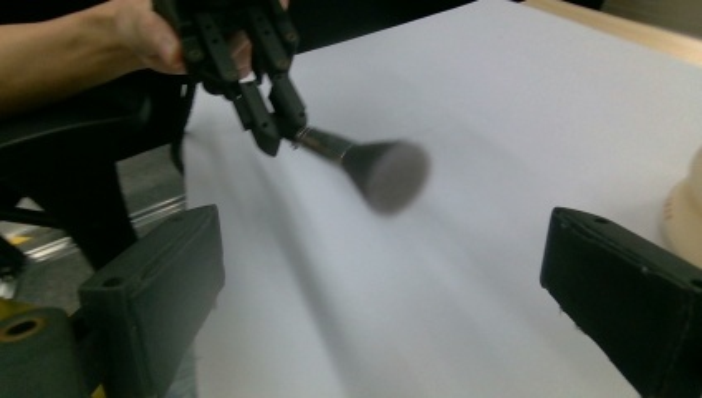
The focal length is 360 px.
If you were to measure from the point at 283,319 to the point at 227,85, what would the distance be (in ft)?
0.47

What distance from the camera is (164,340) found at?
0.217 ft

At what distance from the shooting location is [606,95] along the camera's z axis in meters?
0.34

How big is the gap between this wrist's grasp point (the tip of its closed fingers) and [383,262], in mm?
136

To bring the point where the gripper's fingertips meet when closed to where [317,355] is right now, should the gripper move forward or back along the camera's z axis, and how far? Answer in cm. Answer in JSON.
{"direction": "forward", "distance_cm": 9.2}

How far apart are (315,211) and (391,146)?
0.573 ft

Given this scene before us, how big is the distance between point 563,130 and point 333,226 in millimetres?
218

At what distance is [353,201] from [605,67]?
1.018 ft

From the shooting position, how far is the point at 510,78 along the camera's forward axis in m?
0.38

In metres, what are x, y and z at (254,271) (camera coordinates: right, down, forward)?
(-0.068, 0.052, 0.253)

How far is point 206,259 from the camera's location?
0.272 ft

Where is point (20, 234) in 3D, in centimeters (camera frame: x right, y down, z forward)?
(-129.6, 14.5, 140.4)

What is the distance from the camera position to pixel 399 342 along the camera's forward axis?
0.20 metres

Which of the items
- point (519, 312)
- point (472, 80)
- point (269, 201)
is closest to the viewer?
point (519, 312)

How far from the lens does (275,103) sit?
0.695ft

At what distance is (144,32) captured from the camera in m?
0.21

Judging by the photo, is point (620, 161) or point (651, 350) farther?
point (620, 161)

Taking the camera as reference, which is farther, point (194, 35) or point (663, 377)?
point (194, 35)

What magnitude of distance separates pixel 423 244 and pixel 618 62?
31.8 cm

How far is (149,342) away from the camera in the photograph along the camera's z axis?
0.203 feet

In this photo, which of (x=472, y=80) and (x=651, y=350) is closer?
(x=651, y=350)

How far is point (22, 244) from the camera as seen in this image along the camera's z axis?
4.501 ft

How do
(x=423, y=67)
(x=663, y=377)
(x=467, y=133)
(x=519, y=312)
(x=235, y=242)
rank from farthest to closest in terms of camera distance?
(x=423, y=67)
(x=467, y=133)
(x=235, y=242)
(x=519, y=312)
(x=663, y=377)

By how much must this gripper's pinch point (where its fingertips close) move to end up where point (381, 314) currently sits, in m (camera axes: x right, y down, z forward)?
(0.010, 0.064, 0.104)

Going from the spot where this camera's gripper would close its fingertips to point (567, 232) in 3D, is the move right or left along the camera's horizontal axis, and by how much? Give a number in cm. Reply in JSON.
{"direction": "right", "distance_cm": 4.1}

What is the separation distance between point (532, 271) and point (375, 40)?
1.314ft

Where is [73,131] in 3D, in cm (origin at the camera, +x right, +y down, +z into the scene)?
(-25.7, -6.1, 33.1)
